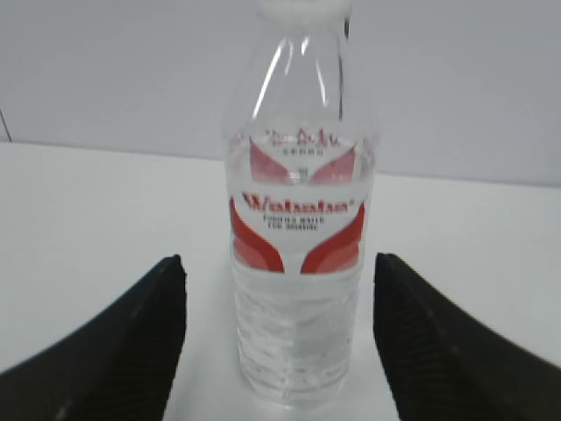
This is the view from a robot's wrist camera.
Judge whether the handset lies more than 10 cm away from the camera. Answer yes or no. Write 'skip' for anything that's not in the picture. skip
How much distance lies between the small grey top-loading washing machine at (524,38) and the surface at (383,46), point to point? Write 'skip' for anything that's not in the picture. skip
Please determine how far apart the surface at (74,14) and the surface at (460,121) are. 38.8 cm.
I'd like the distance from the camera to the surface at (486,242). 35.5 cm.
Where in the image can you see the bottle? Write 'skip' for anything that's not in the picture. (299,263)
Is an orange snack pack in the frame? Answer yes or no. No.
